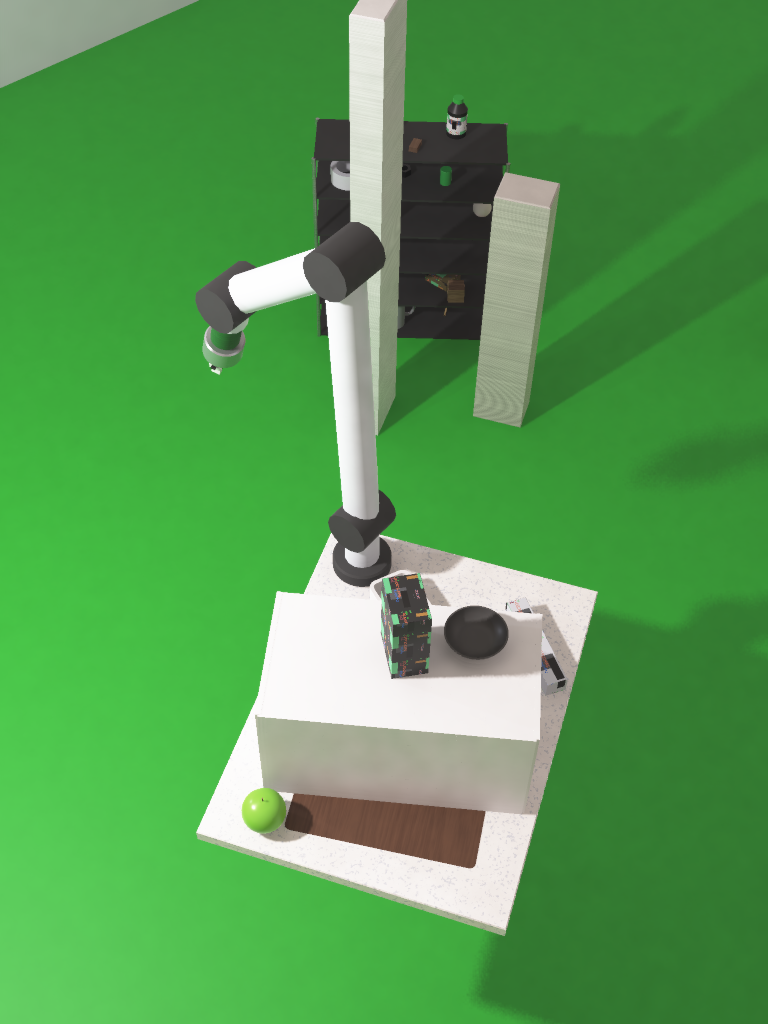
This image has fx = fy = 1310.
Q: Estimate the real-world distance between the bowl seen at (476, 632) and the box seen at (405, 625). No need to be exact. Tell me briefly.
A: roughly 0.2 m
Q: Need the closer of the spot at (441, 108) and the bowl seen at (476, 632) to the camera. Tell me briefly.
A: The bowl seen at (476, 632), it seems.
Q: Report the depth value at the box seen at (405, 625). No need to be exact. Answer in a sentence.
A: The box seen at (405, 625) sits about 2.1 m away.
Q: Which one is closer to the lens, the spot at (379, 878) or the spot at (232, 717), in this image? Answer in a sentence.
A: The spot at (379, 878) is nearer.
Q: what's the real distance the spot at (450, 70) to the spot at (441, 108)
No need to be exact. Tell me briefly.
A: About 0.3 m, straight-line.
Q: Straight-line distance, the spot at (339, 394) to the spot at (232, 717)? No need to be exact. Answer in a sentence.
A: It comes to 1.3 m.
